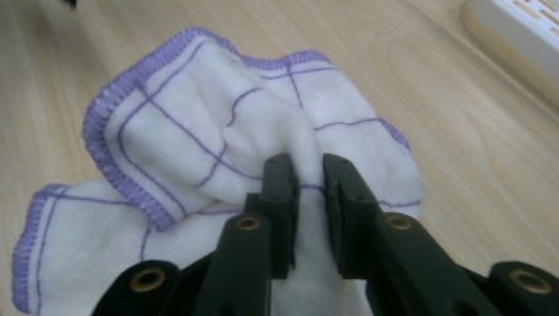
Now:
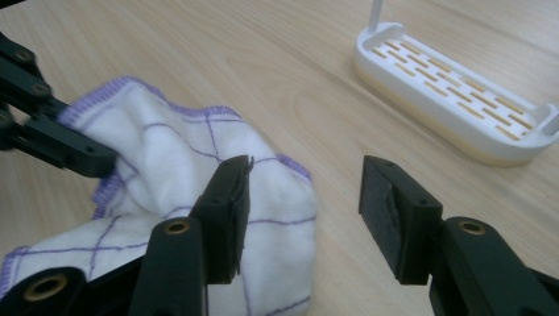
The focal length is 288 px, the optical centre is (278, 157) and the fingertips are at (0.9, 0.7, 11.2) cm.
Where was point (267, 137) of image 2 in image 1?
[362, 90]
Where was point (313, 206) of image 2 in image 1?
[421, 187]
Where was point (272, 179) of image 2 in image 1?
[376, 147]
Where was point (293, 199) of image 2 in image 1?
[401, 175]
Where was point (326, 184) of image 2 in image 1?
[427, 161]
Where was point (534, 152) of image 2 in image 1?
out of view
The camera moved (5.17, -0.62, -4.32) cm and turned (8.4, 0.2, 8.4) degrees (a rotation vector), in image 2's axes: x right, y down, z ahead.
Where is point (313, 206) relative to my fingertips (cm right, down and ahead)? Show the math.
Same point in image 1: (421, 187)
Lens distortion: small
With the camera's turn undone = (421, 187) rotated by (-8.4, -0.2, -8.4) degrees = (429, 209)
Disparity in x = 429 - 313 = 116 px
Pixels from centre = 429 - 278 = 151 px
Depth = (focal length * move right - pixels from centre * move ahead) / disparity = (288 * 5.17 - 151 * (-4.32)) / 116 = (1488.96 - (-652.32)) / 116 = 2141.28 / 116 = 18.5 cm
Right of the camera = (x - centre x) * depth / focal length = (313 - 278) * 18.5 / 288 = 2.2 cm
Down from the camera = (y - centre y) * depth / focal length = (206 - 157) * 18.5 / 288 = 3.1 cm
Offset = (right, down, depth) - fingertips = (2.2, 3.1, 18.5) - (0.9, 0.7, 11.2) = (1.3, 2.4, 7.3) cm
Between the fingers? no
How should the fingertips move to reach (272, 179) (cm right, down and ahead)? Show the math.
Same point in image 1: (376, 147)
Lens distortion: small
With the camera's turn undone = (376, 147) rotated by (-8.4, -0.2, -8.4) degrees = (376, 175)
Disparity in x = 376 - 272 = 104 px
Pixels from centre = 376 - 278 = 98 px
Depth = (focal length * move right - pixels from centre * move ahead) / disparity = (288 * 5.17 - 98 * (-4.32)) / 104 = (1488.96 - (-423.36)) / 104 = 1912.32 / 104 = 18.4 cm
Right of the camera = (x - centre x) * depth / focal length = (272 - 278) * 18.4 / 288 = -0.4 cm
Down from the camera = (y - centre y) * depth / focal length = (179 - 157) * 18.4 / 288 = 1.4 cm
Offset = (right, down, depth) - fingertips = (-0.4, 1.4, 18.4) - (0.9, 0.7, 11.2) = (-1.3, 0.7, 7.2) cm
Between the fingers? no
